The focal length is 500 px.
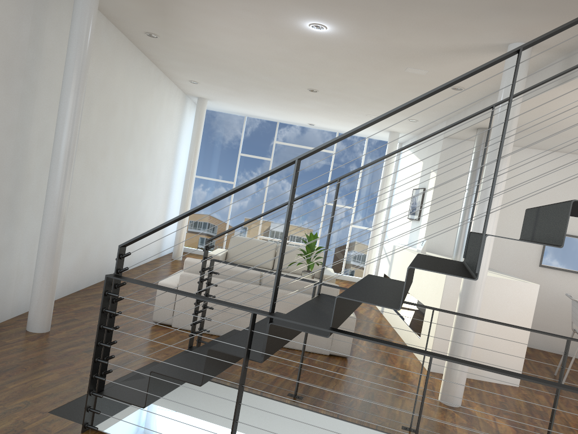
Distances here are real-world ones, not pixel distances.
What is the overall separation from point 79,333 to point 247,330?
1.64 metres

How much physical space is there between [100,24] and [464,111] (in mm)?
3600

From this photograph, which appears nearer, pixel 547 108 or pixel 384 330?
pixel 547 108

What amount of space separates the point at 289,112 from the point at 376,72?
2881 mm

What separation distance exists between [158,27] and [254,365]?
9.49ft

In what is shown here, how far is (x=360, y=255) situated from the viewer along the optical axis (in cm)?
845

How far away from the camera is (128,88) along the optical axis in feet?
16.4

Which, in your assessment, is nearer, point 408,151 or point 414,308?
point 414,308

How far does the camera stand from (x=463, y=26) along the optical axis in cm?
310

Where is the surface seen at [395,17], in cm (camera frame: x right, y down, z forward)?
(67, -133, 314)

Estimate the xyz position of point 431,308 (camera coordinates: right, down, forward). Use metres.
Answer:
(0.79, 0.44, 2.78)

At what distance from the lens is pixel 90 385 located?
219 cm

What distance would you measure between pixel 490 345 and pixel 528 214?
6.23 feet

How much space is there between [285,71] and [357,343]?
270cm

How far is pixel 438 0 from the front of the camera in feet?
9.18

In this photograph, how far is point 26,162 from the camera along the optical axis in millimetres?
3379

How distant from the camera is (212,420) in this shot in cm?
309

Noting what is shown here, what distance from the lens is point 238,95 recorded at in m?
6.59

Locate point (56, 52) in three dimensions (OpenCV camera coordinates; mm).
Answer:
(-1634, -1247, 3513)

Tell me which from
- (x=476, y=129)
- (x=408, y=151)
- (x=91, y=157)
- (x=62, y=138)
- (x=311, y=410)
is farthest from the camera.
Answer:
(x=408, y=151)

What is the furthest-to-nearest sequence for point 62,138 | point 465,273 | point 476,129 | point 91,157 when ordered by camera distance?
point 476,129 > point 91,157 > point 62,138 > point 465,273

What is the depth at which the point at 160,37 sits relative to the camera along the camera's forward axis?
4.53 metres

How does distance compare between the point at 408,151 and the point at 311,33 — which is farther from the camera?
the point at 408,151
